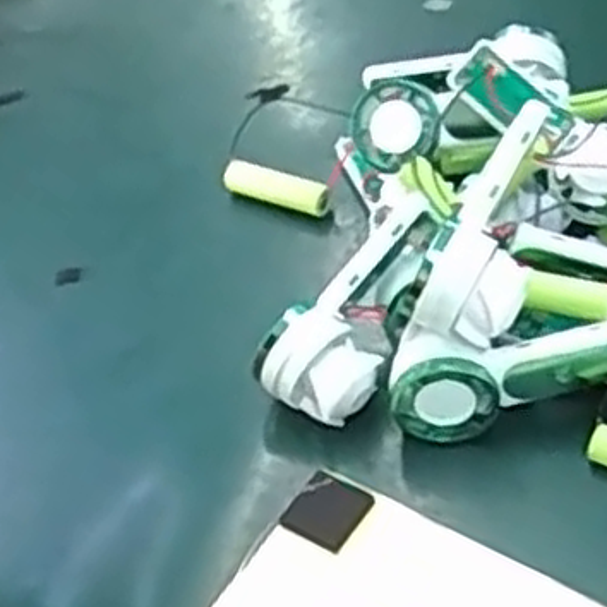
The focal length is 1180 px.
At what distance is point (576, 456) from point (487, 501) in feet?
0.124

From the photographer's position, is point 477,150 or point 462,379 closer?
point 462,379

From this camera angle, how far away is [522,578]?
41.2 centimetres

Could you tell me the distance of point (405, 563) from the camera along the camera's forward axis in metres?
0.425

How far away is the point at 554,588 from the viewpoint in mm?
406

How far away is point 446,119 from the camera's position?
1.745 feet

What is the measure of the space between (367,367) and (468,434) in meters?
0.047

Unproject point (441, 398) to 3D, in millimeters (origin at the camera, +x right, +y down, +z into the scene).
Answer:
(52, 36, 443)

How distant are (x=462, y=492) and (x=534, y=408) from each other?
0.140 ft

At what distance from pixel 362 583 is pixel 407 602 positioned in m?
0.018

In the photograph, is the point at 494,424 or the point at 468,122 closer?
the point at 494,424

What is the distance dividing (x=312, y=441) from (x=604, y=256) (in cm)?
13.6

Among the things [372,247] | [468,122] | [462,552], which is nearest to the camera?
[462,552]

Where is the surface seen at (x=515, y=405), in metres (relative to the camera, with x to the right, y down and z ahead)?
(0.081, 0.039, 0.449)

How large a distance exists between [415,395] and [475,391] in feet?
0.076

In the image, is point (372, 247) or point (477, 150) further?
point (477, 150)

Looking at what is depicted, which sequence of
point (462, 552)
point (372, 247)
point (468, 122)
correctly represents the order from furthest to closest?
point (468, 122) > point (372, 247) > point (462, 552)

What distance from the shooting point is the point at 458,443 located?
0.455 metres

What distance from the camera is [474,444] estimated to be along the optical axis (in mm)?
455

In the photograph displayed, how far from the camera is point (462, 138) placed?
53.0cm

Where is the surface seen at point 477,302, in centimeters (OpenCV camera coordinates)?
(6.4, 0.0, 42.9)

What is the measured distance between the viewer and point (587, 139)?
0.474 metres

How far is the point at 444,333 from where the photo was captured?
1.422 ft
